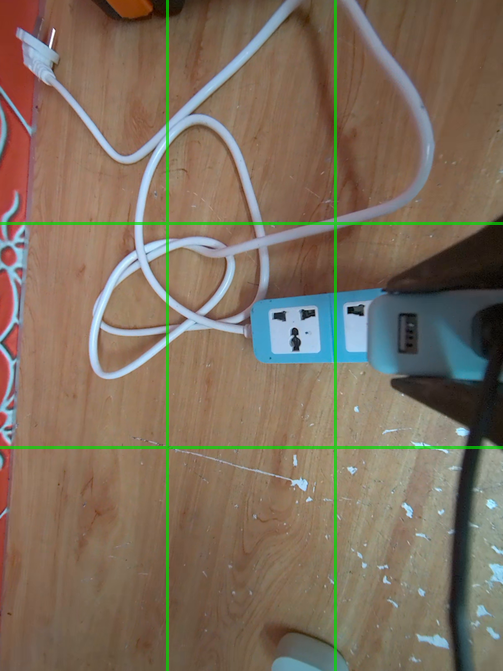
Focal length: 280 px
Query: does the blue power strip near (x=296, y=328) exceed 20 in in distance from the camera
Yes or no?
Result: no
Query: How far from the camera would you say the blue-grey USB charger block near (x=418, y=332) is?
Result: 3.2 in
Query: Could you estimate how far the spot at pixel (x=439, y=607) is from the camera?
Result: 8.5 in
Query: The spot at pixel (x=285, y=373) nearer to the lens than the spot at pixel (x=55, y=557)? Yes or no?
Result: yes
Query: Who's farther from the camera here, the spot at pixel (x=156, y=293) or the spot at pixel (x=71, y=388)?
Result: the spot at pixel (x=71, y=388)
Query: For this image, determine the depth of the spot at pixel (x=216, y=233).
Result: 10.0 in
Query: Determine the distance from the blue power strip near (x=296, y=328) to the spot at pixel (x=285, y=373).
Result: 2.1 in
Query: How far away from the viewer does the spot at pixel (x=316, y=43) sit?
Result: 8.3 in
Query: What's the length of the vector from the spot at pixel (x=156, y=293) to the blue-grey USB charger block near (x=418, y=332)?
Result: 9.5 in
